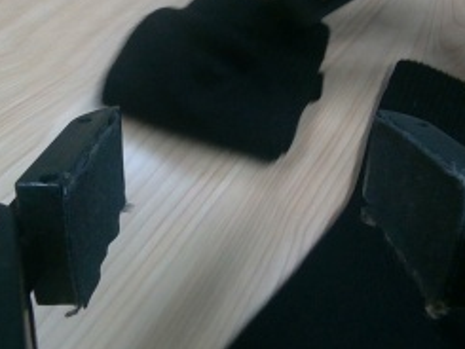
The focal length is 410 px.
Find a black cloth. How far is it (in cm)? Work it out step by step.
Location: (215, 76)
Endpoints: (132, 34), (318, 96)
Apparent size = sqrt((318 - 132)^2 + (96 - 34)^2) = 196 px
Actual size: about 9.9 cm
Distance from the camera = focal length * actual size / apparent size = 410 * 9.9 / 196 = 20.7 cm
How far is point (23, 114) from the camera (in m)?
0.187
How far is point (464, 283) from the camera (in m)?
0.071
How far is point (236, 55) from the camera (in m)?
0.201
